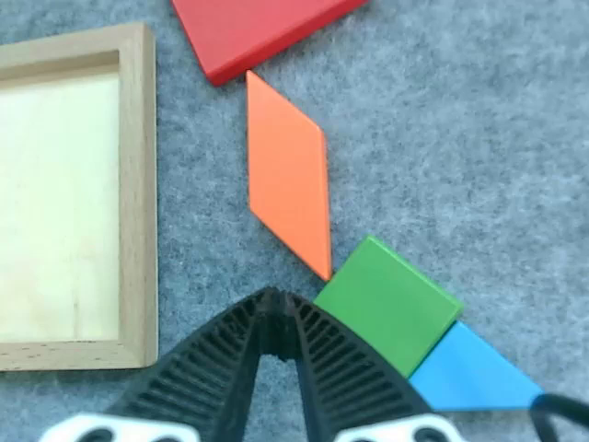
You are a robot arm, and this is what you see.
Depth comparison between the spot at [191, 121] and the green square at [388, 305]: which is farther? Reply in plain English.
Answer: Comparing the green square at [388, 305] and the spot at [191, 121], the more distant object is the spot at [191, 121].
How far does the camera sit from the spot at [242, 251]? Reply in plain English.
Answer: The spot at [242, 251] sits 14.3 cm from the camera.
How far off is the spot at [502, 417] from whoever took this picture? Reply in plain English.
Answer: As far as I can tell, the spot at [502, 417] is 12.3 cm from the camera.
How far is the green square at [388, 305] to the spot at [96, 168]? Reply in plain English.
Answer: Taking depth into account, the green square at [388, 305] and the spot at [96, 168] are 11.5 cm apart.
